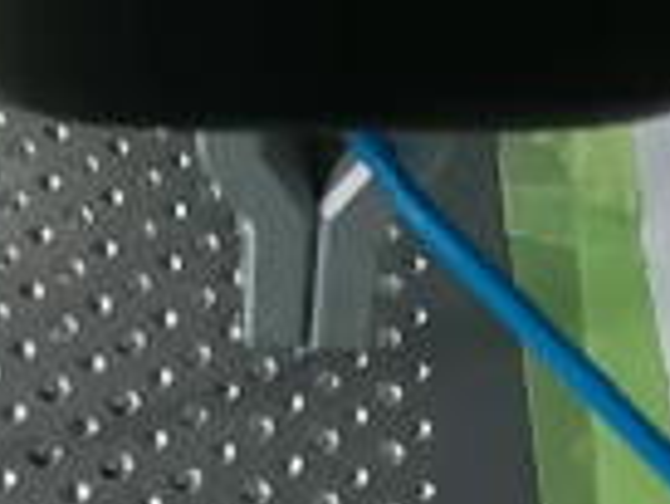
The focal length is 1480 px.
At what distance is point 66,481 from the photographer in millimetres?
392

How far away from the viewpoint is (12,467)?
1.275 feet

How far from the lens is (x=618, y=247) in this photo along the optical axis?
0.51 meters

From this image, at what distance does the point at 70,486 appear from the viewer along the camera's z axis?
39.2 centimetres

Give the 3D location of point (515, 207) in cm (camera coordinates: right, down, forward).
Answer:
(6.0, -1.5, 50.3)

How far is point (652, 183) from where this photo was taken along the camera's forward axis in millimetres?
531

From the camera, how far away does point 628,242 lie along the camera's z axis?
20.16 inches

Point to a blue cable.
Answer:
[657, 462]

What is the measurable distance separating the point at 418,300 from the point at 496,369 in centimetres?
3.2

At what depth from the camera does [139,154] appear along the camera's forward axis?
1.513 feet

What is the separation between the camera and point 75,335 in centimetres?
41.7

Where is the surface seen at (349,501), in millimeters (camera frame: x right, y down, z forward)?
(4, 70, 419)
